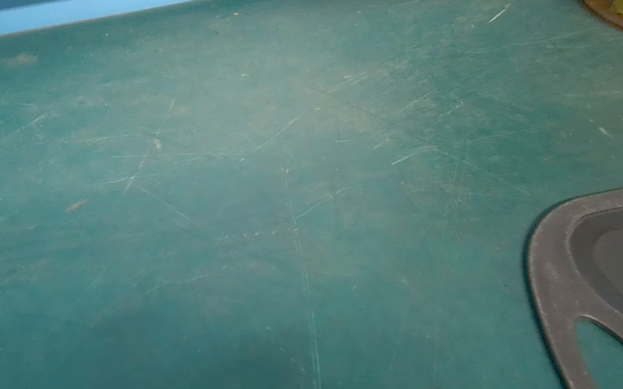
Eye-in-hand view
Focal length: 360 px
estimated 3D distance, the surface at column 327, row 106 to the surface at column 518, row 252 - 12.7 cm
the surface at column 69, row 161 z-depth - 20.3 cm
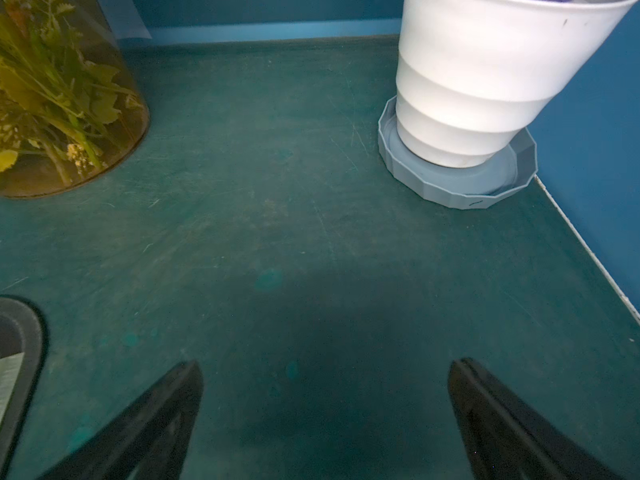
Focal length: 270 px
estimated 3D distance, the surface at column 489, row 59 to the surface at column 175, row 462 - 23.3 cm
the surface at column 59, row 283 z-depth - 17.8 cm
